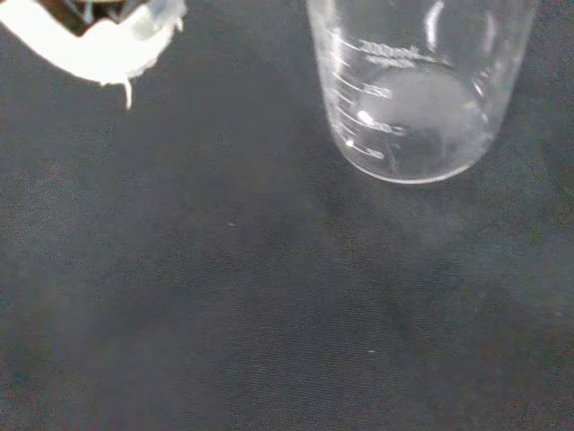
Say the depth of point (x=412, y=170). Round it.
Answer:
about 8 inches
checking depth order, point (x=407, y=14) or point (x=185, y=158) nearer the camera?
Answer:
point (x=407, y=14)
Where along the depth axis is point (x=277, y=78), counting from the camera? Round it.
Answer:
about 10 inches
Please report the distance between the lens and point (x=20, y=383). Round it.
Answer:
about 8 inches
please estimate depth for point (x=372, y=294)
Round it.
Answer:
about 8 inches
